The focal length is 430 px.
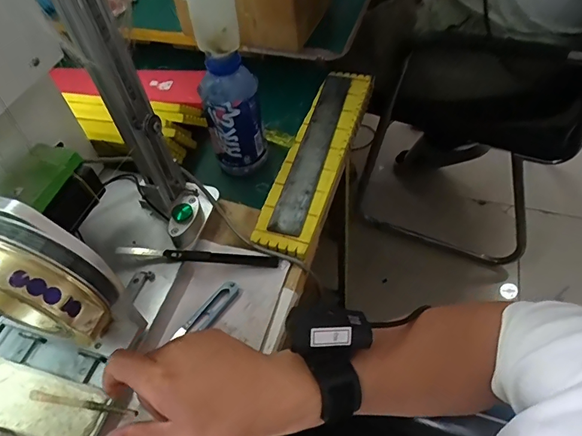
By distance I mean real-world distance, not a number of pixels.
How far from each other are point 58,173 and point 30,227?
0.14 metres

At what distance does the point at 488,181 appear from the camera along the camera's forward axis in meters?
1.22

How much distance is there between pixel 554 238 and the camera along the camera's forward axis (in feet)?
4.38

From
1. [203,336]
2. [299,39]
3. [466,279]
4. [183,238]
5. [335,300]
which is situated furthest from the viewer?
[466,279]

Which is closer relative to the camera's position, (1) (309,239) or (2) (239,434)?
(2) (239,434)

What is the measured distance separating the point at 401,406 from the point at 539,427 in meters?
0.14

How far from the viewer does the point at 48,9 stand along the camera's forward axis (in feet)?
1.12

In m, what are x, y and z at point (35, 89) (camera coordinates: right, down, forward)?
(-0.259, -0.130, 0.434)

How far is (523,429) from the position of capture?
0.952 feet

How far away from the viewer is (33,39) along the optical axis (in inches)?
15.85

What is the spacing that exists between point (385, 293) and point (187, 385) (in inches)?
33.57

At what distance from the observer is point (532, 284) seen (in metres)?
1.47

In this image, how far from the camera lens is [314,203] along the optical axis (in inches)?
20.65

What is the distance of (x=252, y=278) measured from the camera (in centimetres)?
47.3

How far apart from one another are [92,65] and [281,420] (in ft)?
1.11

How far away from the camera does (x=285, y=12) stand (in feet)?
1.81

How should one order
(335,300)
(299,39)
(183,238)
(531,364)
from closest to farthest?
(531,364) → (183,238) → (299,39) → (335,300)

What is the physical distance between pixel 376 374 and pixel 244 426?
0.401ft

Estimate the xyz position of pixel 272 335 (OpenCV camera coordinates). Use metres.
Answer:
(-0.019, 0.120, 0.440)

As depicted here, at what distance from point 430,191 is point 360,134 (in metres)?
0.29

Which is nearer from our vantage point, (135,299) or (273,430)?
(273,430)

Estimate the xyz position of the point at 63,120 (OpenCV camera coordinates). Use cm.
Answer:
(-26.4, -11.4, 49.8)

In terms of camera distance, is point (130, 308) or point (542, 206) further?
point (542, 206)
